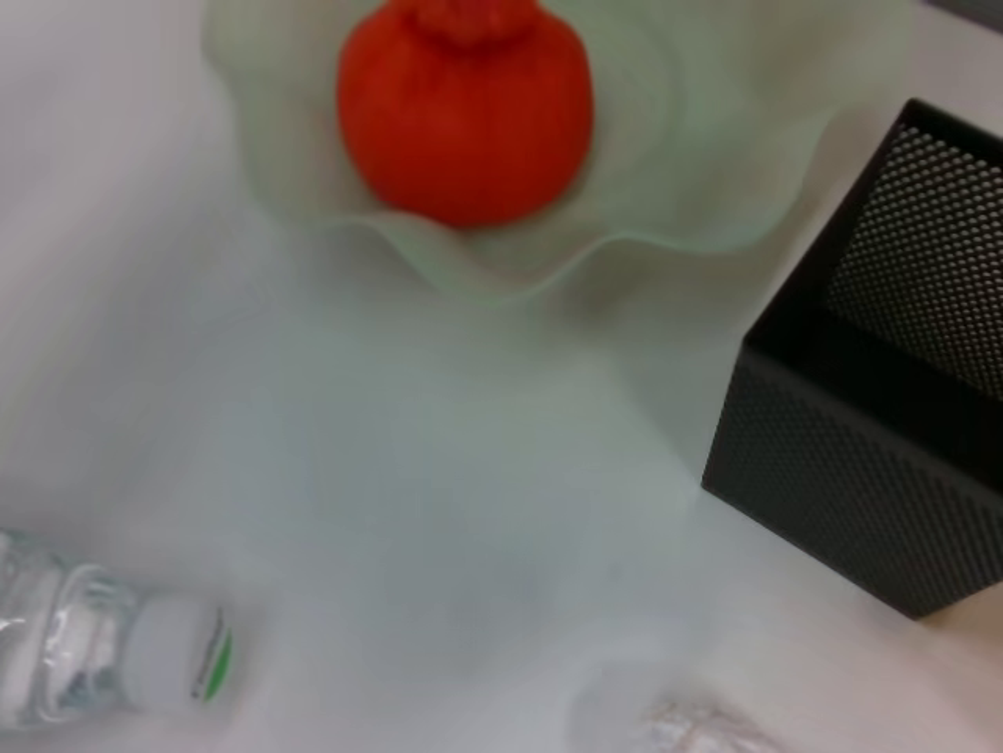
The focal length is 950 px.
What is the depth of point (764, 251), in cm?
31.6
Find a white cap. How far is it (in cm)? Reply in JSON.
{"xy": [179, 643], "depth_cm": 25.1}
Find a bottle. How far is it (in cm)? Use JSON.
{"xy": [91, 643], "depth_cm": 26.2}
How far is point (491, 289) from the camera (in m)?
0.265
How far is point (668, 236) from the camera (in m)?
0.264
